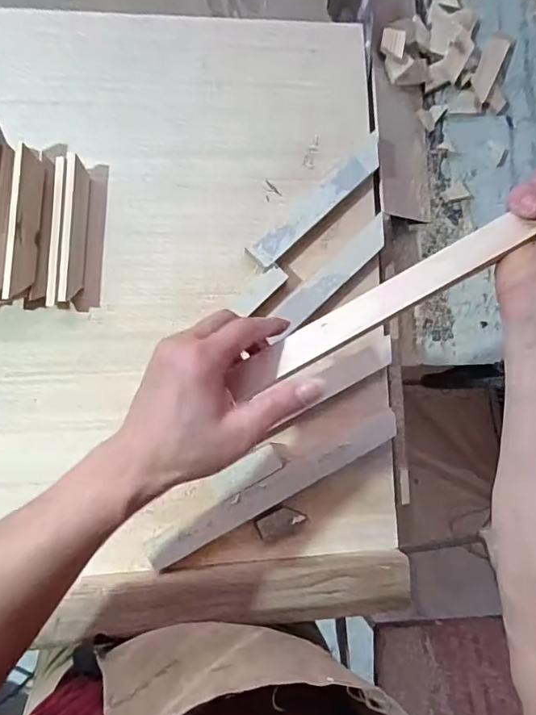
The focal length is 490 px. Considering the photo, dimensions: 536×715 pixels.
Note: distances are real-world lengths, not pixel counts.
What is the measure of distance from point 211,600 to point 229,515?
8.3 cm

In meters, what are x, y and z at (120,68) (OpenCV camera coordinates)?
(-0.159, -0.312, 0.547)

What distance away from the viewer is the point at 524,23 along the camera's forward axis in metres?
0.690

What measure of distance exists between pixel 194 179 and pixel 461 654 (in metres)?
0.716

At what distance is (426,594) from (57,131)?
1414 mm

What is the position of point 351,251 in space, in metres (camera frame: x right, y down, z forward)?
(0.093, -0.116, 0.543)

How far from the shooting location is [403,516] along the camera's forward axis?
1404 millimetres

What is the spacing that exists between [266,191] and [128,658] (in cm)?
46.4

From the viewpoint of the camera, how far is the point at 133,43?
54.6 centimetres

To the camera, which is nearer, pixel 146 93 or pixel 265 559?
pixel 265 559

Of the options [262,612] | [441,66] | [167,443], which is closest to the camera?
[167,443]

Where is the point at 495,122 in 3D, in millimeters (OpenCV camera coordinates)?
(302, -311, 656)

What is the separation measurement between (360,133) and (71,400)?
1.444ft

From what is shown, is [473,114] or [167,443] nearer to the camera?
[167,443]

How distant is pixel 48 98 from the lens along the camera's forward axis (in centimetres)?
52.8

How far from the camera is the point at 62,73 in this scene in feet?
1.743

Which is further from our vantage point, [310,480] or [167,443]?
[310,480]

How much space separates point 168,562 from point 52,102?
49.2 cm

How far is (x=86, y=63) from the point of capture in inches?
21.16

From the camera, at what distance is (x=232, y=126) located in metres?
0.571

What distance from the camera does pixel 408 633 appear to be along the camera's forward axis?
0.654 m

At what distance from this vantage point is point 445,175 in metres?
0.631

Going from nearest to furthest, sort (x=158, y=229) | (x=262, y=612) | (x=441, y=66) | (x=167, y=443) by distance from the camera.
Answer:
1. (x=167, y=443)
2. (x=262, y=612)
3. (x=158, y=229)
4. (x=441, y=66)
